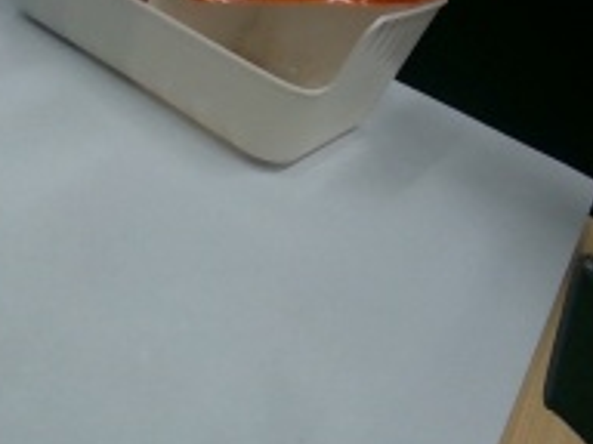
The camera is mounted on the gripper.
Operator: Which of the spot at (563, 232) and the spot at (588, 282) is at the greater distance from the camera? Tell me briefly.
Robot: The spot at (563, 232), I'd say.
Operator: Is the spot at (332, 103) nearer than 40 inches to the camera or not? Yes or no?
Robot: Yes
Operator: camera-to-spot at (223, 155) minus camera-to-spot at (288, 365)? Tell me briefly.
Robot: Close to 4.2 inches.
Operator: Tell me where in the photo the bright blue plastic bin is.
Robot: The plastic bin is off-white rather than bright blue, and it is at the top of the photo.
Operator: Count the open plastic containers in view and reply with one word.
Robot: One
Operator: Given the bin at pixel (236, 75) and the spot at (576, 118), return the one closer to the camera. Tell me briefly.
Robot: It looks like the bin at pixel (236, 75) is nearer.
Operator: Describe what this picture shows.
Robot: A pale open-topped plastic container with something orange at its top edge sits on a white surface, with a dark area behind it and a dark object over a wood-coloured surface at the right.
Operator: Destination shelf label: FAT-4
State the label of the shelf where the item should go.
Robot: The item should go to the shelf labelled FAT-4.
